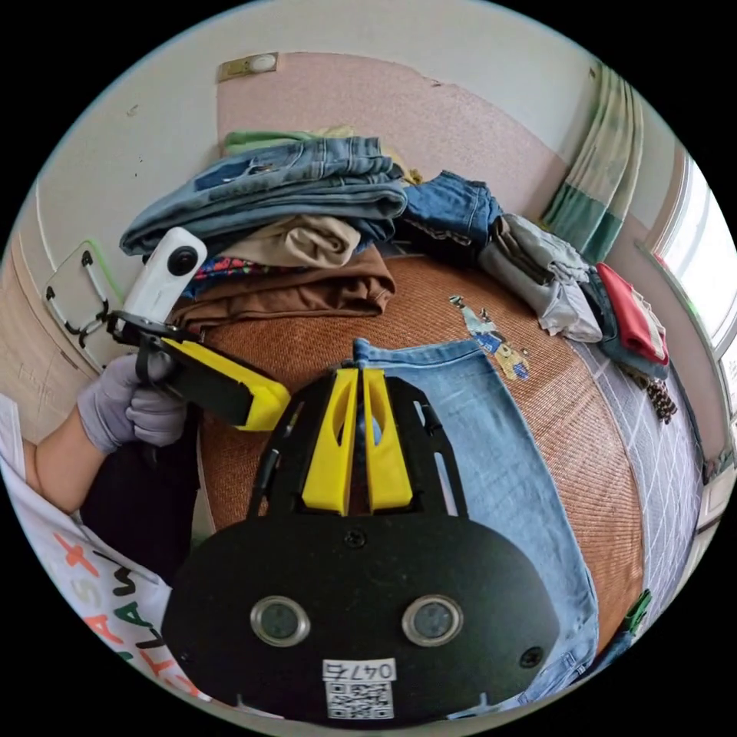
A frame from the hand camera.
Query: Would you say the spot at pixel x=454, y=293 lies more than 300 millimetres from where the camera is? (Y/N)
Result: Y
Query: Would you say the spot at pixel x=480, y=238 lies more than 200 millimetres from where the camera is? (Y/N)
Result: Y
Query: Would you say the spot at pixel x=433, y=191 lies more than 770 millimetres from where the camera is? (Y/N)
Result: N
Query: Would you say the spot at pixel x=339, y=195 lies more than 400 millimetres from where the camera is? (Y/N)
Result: N
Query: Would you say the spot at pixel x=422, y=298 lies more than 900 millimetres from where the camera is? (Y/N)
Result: N
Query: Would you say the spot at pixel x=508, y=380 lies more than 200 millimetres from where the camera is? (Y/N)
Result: Y
